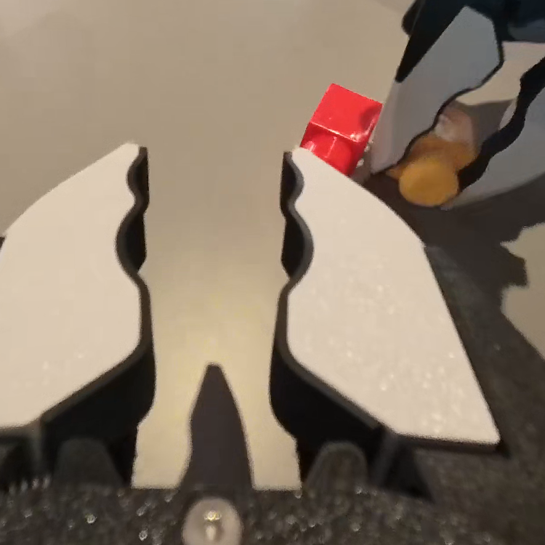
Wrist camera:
the surface at (149,365) depth estimate: 3.0 inches
the surface at (132,48) depth estimate: 11.5 inches
the surface at (382,95) depth estimate: 12.6 inches
the surface at (53,90) depth estimate: 10.3 inches
the surface at (175,26) depth estimate: 12.3 inches
